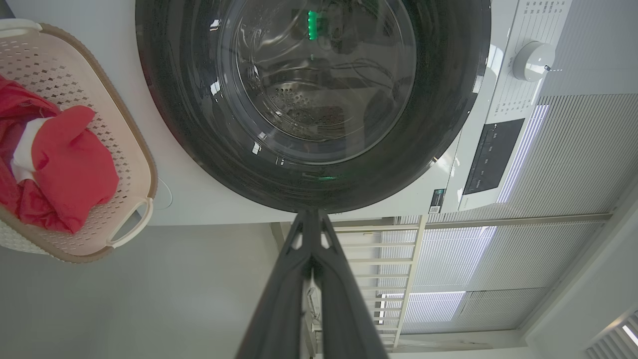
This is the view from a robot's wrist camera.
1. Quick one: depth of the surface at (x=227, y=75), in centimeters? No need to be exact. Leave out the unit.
39
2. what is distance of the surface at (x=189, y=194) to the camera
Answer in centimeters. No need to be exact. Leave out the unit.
51
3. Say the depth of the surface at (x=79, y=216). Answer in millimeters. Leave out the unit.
350
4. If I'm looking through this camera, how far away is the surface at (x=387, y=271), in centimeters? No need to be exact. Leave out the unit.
209
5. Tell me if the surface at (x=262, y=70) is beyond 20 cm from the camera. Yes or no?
Yes.
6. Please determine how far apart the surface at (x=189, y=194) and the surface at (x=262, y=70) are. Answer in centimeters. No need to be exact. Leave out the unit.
30
